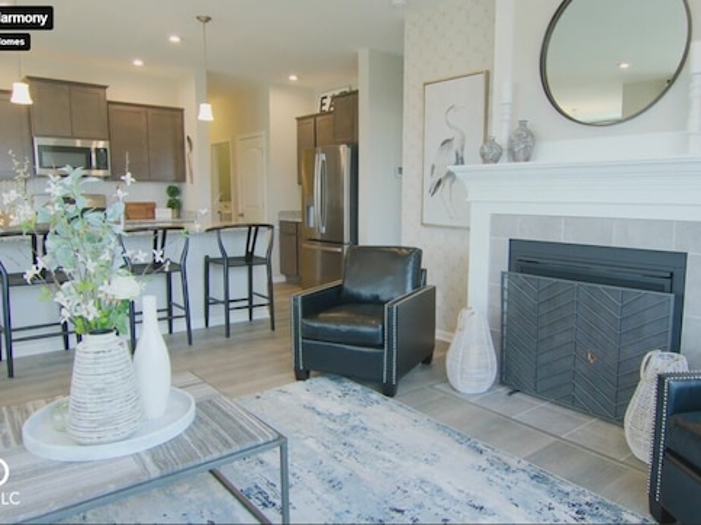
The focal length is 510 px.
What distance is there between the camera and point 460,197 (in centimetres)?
426

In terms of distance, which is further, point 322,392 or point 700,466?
point 322,392

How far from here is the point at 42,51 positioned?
232 inches

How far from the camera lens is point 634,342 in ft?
8.58

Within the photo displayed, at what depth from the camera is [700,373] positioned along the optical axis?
1.84 m

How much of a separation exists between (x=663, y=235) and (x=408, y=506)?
181 centimetres

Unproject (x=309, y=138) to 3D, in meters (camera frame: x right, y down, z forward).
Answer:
(-0.53, -1.66, 6.91)

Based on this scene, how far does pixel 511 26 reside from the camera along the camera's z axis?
10.6 ft

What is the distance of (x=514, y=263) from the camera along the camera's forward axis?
3.26 meters

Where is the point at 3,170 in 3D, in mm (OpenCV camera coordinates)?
(-3821, -1018, 5858)

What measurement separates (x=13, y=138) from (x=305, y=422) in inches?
205

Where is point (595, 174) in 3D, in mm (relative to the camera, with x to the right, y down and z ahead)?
(1310, -468, 2684)

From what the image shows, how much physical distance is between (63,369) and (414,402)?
251 cm

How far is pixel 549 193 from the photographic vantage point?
298 cm

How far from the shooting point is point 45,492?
1466 mm

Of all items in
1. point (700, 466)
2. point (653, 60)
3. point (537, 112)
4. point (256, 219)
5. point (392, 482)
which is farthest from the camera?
point (256, 219)

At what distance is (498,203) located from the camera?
329cm

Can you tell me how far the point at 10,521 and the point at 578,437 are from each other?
7.88 feet

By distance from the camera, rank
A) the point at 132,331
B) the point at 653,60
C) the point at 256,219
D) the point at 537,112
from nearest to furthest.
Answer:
the point at 653,60
the point at 537,112
the point at 132,331
the point at 256,219

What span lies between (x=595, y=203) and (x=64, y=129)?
5876 millimetres

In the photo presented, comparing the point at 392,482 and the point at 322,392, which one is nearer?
the point at 392,482

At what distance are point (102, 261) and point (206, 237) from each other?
321cm

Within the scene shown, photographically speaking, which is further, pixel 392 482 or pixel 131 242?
pixel 131 242
